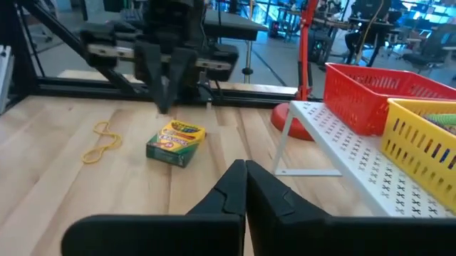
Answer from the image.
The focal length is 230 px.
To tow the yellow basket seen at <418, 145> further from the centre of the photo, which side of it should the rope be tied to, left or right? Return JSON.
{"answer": "right"}
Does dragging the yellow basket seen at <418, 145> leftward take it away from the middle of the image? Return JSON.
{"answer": "no"}
